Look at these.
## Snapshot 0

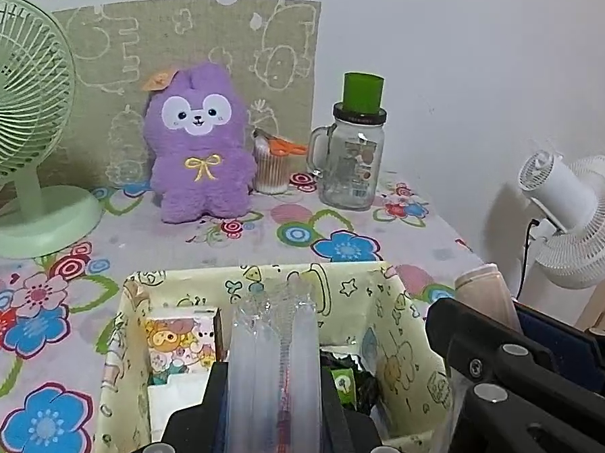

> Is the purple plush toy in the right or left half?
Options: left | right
left
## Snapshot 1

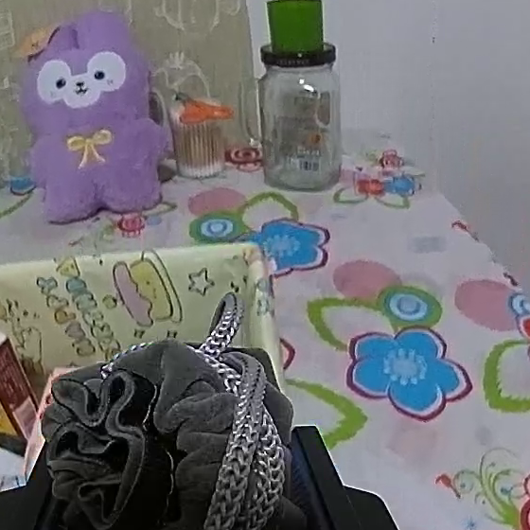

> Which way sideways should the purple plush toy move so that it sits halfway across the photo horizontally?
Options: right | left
right
